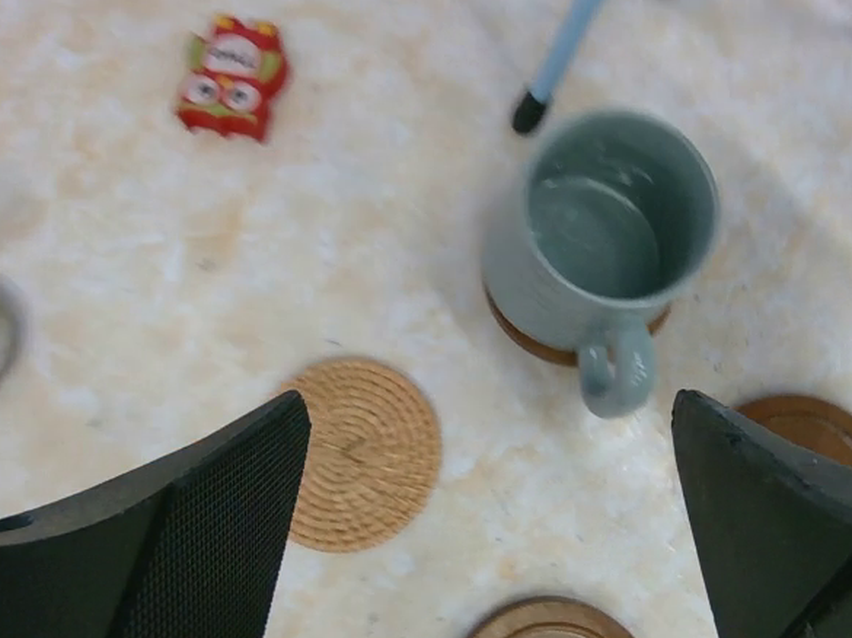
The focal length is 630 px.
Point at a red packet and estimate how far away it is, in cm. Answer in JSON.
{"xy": [236, 58], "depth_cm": 36.3}
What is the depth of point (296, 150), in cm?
37.1
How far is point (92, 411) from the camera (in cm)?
32.8
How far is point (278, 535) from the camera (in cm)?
12.7
